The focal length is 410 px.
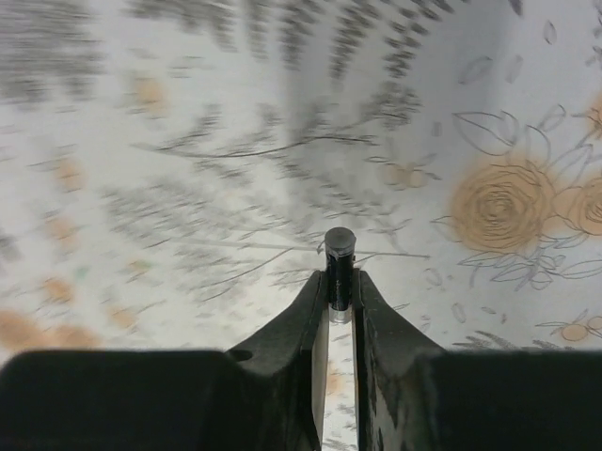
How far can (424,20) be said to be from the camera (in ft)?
0.451

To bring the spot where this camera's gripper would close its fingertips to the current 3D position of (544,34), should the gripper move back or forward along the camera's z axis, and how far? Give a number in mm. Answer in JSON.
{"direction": "back", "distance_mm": 18}

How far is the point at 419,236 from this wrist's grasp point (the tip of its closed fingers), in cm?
4.9

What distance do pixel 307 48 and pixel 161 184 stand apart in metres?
0.091

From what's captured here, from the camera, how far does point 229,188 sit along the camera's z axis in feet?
0.610

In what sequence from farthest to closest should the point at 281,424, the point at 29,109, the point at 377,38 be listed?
1. the point at 29,109
2. the point at 377,38
3. the point at 281,424

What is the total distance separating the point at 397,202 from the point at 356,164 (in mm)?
24

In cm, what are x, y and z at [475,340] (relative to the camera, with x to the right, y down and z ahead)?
(8.8, 5.8, 19.5)

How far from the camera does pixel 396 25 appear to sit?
14.0 cm

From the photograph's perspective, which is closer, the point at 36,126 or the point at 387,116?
the point at 387,116

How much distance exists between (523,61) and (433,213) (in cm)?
6.6

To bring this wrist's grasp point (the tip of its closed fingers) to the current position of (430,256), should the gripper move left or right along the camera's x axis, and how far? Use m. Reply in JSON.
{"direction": "right", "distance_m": 0.044}

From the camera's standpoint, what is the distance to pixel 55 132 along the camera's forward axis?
19.2 cm

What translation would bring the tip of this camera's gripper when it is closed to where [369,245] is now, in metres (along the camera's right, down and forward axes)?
(0.017, -0.011, 0.035)

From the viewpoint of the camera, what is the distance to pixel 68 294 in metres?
0.241

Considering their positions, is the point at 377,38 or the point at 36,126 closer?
the point at 377,38

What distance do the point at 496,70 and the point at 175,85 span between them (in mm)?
123

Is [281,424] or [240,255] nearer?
[281,424]

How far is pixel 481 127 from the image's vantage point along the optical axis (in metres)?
0.149

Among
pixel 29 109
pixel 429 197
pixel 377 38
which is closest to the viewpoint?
pixel 377 38

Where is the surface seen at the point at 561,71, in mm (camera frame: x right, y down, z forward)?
(91, -54, 134)

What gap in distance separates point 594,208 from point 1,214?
280 mm

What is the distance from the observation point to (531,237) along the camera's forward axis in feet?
0.538

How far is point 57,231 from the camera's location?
0.221m

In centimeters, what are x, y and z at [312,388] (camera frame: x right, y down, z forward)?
(0.2, 3.1, 7.7)

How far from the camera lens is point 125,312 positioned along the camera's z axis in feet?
0.782

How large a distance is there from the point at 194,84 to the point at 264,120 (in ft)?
0.102
